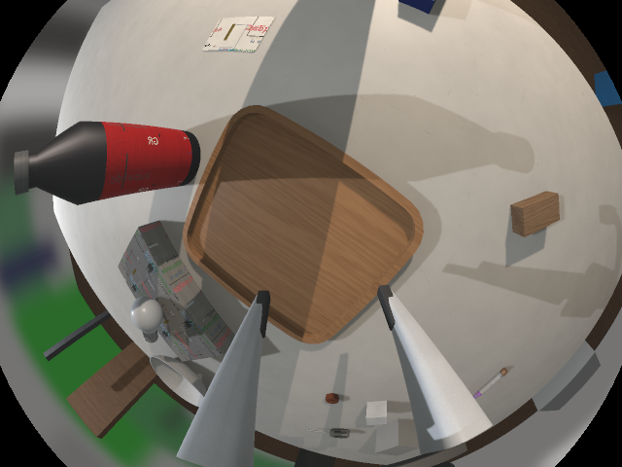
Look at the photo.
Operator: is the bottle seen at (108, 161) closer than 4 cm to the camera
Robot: no
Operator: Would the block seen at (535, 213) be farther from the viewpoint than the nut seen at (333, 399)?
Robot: no
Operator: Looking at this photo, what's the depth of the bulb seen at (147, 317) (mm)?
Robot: 197 mm
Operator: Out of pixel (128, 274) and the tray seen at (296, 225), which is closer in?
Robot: the tray seen at (296, 225)
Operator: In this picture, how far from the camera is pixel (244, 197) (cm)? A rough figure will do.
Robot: 20 cm
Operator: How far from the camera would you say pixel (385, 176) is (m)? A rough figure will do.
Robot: 0.17 m
